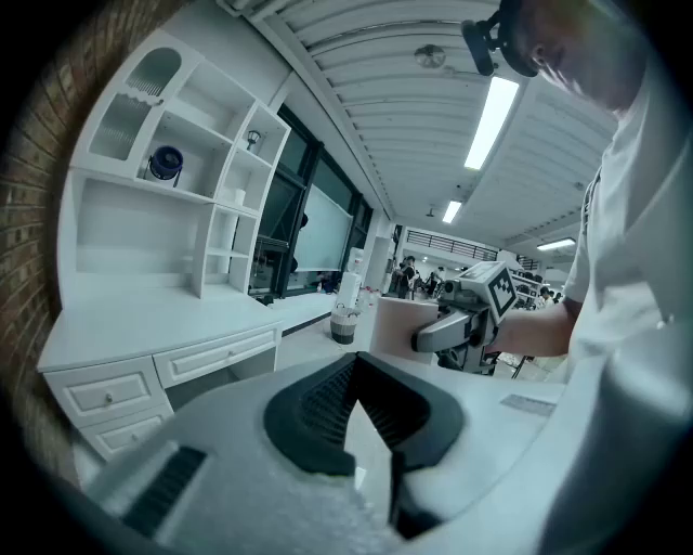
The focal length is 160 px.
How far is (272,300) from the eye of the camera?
5.670ft

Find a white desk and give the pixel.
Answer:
(162,325)

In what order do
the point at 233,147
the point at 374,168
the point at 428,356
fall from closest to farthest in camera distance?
the point at 428,356 → the point at 233,147 → the point at 374,168

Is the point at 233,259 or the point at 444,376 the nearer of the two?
the point at 444,376

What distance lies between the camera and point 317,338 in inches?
81.40

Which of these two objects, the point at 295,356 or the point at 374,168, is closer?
the point at 295,356

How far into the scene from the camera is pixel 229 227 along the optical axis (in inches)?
38.82

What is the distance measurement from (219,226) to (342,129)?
1899 millimetres

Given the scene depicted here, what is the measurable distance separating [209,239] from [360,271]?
8.446ft

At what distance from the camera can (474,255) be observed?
4022mm

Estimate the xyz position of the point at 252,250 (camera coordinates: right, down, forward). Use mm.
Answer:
(-603, -156, 926)

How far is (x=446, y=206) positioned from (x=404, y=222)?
1402 millimetres

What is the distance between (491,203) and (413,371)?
12.528ft

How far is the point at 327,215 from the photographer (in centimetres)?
266.1

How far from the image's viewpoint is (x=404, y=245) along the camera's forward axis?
4.620 meters

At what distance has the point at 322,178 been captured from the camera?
232.8cm

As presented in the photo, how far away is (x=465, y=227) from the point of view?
3923 mm

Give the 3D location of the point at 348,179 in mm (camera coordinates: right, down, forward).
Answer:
(-31, -1888, 2921)
